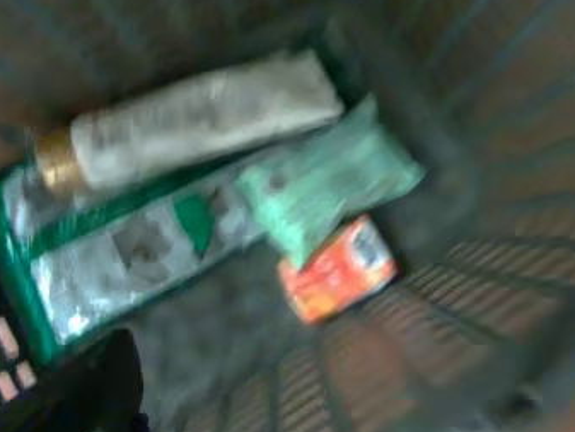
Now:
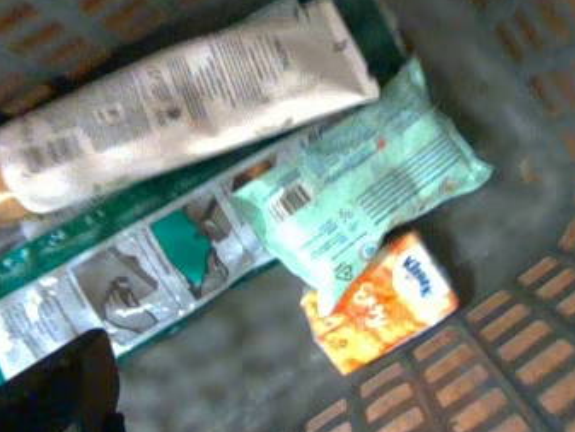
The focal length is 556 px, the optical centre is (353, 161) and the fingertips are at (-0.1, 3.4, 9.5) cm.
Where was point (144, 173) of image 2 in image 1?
[171, 158]
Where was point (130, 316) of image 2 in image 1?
[149, 269]
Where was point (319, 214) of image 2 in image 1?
[295, 193]
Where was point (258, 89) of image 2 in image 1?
[258, 103]
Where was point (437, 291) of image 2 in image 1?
[380, 260]
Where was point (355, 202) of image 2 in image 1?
[321, 187]
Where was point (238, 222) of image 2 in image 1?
[236, 204]
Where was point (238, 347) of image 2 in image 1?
[227, 305]
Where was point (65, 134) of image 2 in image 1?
[122, 123]
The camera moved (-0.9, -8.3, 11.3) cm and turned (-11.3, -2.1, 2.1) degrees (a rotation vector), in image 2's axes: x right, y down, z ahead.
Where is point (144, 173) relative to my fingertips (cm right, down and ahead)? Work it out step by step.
In image 1: (171, 158)
Lens distortion: small
Without the rotation = (171, 158) rotated by (11.3, 2.1, -2.1) degrees = (188, 54)
Parallax in y = 54 − 173 = -119 px
Pixels from centre = 54 − 161 = -107 px
Depth = (focal length × move down − pixels from centre × move ahead) / parallax = (556 × (-8.3) − (-107) × 11.3) / (-119) = (-4614.8 − (-1209.1)) / (-119) = -3405.7 / (-119) = 28.6 cm
Right of the camera = (x − centre x) × depth / focal length = (144 − 353) × 28.6 / 556 = -10.8 cm
Down from the camera = (y − centre y) × depth / focal length = (173 − 161) × 28.6 / 556 = 0.6 cm
Offset = (right, down, depth) − fingertips = (-10.8, 0.6, 28.6) − (-0.1, 3.4, 9.5) = (-10.7, -2.8, 19.1) cm
Between the fingers? no
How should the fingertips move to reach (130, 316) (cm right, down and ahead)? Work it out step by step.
In image 1: (149, 269)
Lens distortion: small
Without the rotation = (149, 269) rotated by (11.3, 2.1, -2.1) degrees = (178, 164)
Parallax in y = 164 − 316 = -152 px
Pixels from centre = 164 − 161 = 3 px
Depth = (focal length × move down − pixels from centre × move ahead) / parallax = (556 × (-8.3) − 3 × 11.3) / (-152) = (-4614.8 − 33.9) / (-152) = -4648.7 / (-152) = 30.6 cm
Right of the camera = (x − centre x) × depth / focal length = (130 − 353) × 30.6 / 556 = -12.3 cm
Down from the camera = (y − centre y) × depth / focal length = (316 − 161) × 30.6 / 556 = 8.5 cm
Offset = (right, down, depth) − fingertips = (-12.3, 8.5, 30.6) − (-0.1, 3.4, 9.5) = (-12.2, 5.1, 21.1) cm
Between the fingers? no
